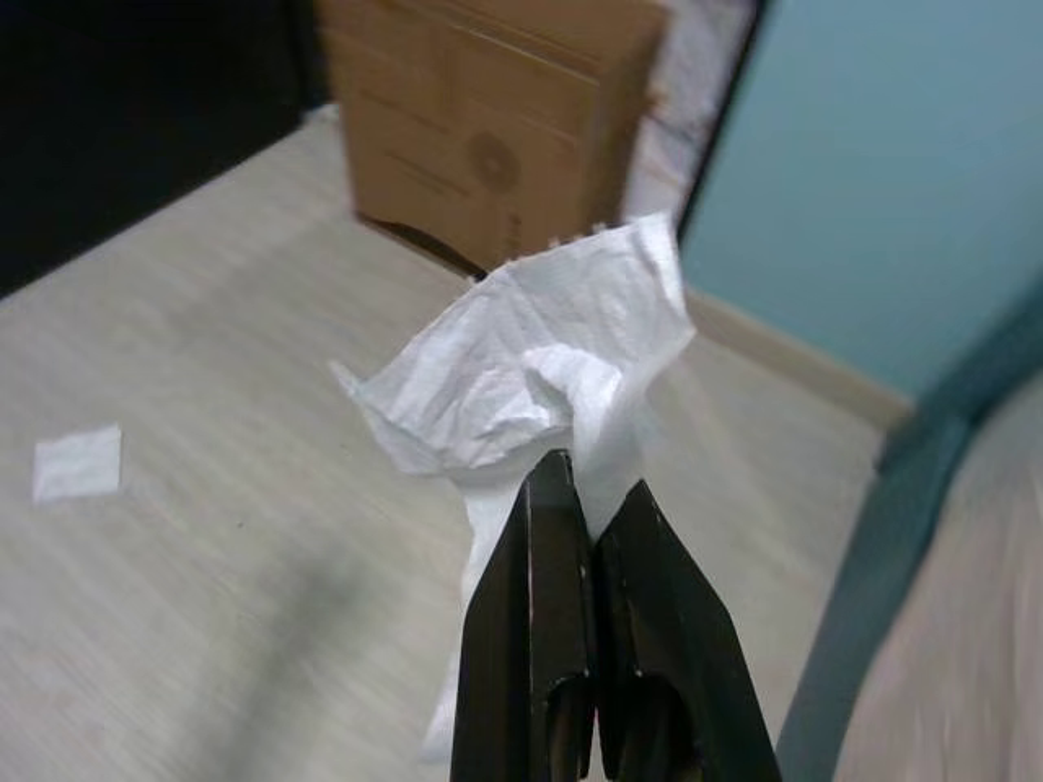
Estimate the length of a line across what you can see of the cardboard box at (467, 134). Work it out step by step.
Real size ≈ 42.3 cm
Opposite edges: (346, 134), (634, 134)
Apparent size = 634 − 346 = 288 px
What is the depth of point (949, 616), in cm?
56.3
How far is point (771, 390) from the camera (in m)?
0.997
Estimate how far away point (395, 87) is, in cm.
87.0
